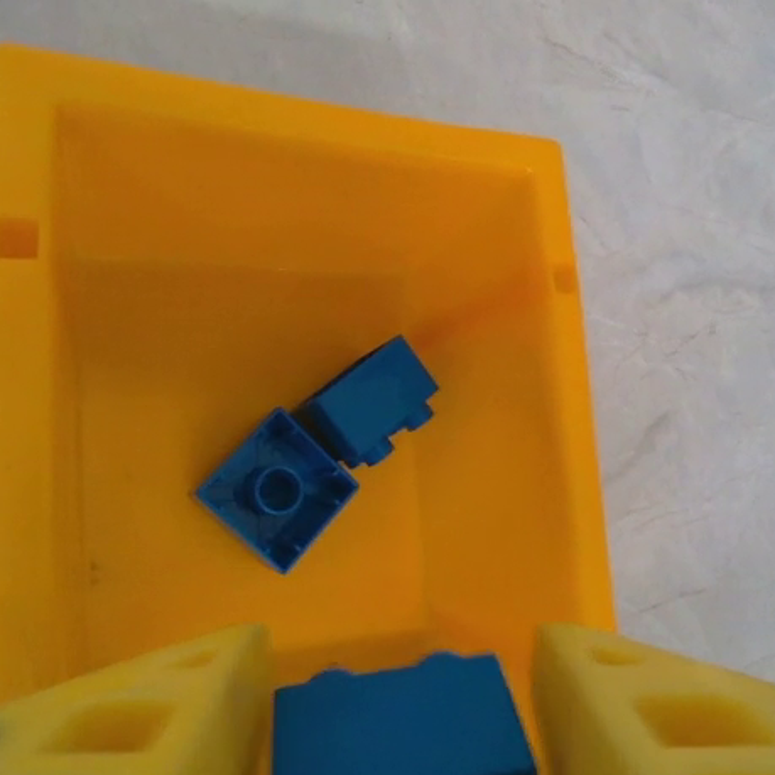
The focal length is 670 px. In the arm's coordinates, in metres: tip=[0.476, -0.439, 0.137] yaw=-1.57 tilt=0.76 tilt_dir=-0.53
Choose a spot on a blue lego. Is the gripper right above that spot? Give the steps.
Blue lego: pixel (397, 735)
Spot straight below the gripper: (401, 658)
Offset right in the picture ≈ -0.006 m
Offset up in the picture ≈ -0.006 m
Picture right, in the arm's axes = (cos(yaw), sin(yaw)) = (cos(-1.57), sin(-1.57)) = (0.001, -1.000)
Picture up, in the arm's axes = (-sin(yaw), cos(yaw)) = (1.000, 0.001)
Move = offset right × picture right + offset up × picture up = -0.006 × (0.001, -1.000) + (-0.006) × (1.000, 0.001) = (-0.006, 0.006) m
New position = tip + move = (0.476, -0.439) + (-0.006, 0.006) = (0.470, -0.433) m
Length of the move = √((-0.006)² + 0.006²) = 0.008 m
Lined up (within 0.02 m)? 0.008 < 0.02, so yes
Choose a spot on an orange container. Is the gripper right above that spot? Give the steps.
Orange container: pixel (21, 422)
Spot straight below the gripper: (401, 658)
Offset right in the picture ≈ -0.052 m
Offset up in the picture ≈ 0.035 m
Picture right, in the arm's axes = (cos(yaw), sin(yaw)) = (cos(-1.57), sin(-1.57)) = (0.001, -1.000)
Picture up, in the arm's axes = (-sin(yaw), cos(yaw)) = (1.000, 0.001)
Move = offset right × picture right + offset up × picture up = -0.052 × (0.001, -1.000) + 0.035 × (1.000, 0.001) = (0.035, 0.052) m
New position = tip + move = (0.476, -0.439) + (0.035, 0.052) = (0.511, -0.387) m
Length of the move = √(0.035² + 0.052²) = 0.063 m
Lined up (within 0.02 m)? 0.063 ≥ 0.02, so no
